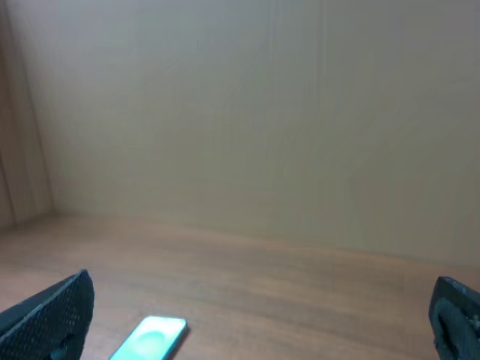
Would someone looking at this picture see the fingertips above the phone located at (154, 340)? Yes
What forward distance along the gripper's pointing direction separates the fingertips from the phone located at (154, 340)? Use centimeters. ~24.6 cm
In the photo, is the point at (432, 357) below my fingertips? Yes
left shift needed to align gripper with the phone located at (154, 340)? Yes
